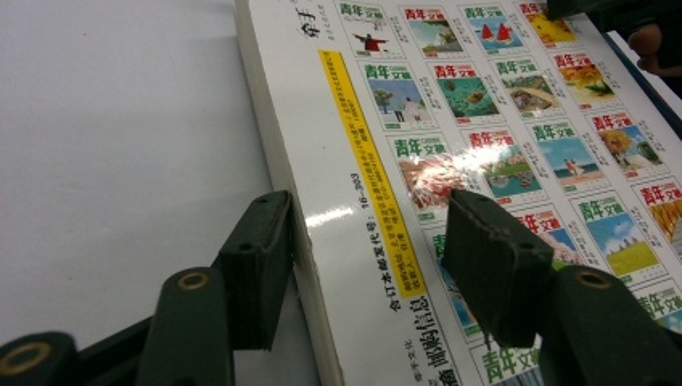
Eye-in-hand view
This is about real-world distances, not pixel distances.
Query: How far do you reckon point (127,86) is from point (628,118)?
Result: 0.236 m.
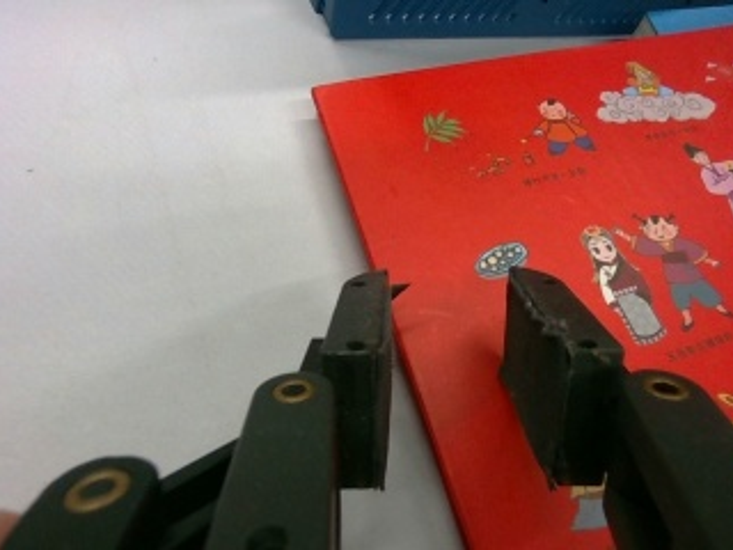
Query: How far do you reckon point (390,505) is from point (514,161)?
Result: 0.090 m.
